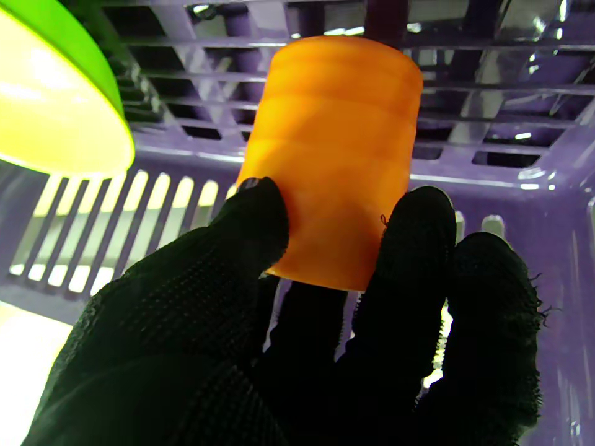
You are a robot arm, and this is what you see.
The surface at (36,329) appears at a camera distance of 55.8 centimeters.
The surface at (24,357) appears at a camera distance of 53.7 centimeters.
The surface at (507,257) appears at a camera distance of 9.4 centimeters.
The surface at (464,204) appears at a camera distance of 21.0 centimeters.
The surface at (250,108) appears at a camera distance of 19.1 centimeters.
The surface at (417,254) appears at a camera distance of 10.2 centimeters.
